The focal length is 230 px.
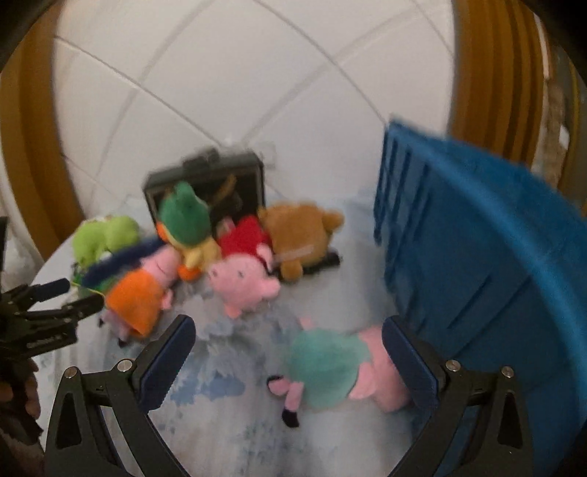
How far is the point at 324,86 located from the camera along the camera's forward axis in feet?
1.692

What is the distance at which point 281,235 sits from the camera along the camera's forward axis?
1.316 ft

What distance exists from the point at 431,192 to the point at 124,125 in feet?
2.741

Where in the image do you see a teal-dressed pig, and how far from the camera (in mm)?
[326, 367], 235 mm

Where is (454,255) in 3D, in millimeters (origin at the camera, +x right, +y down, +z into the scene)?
(144, 5, 159)

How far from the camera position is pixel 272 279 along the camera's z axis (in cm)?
36.7

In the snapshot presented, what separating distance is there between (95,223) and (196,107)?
42.9 cm

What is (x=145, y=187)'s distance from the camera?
1.310 ft

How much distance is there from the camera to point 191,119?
0.549m

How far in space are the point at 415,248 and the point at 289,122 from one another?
0.527 m

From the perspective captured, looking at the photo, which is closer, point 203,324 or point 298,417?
point 298,417

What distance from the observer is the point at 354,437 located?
8.62 inches

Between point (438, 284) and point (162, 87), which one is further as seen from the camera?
point (162, 87)

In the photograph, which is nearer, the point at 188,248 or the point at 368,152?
the point at 188,248

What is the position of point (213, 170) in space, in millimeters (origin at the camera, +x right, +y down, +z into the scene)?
(-162, -171, 444)

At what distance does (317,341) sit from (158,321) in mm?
295

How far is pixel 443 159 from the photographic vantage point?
0.185m

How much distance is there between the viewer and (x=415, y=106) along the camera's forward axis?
1.772 ft
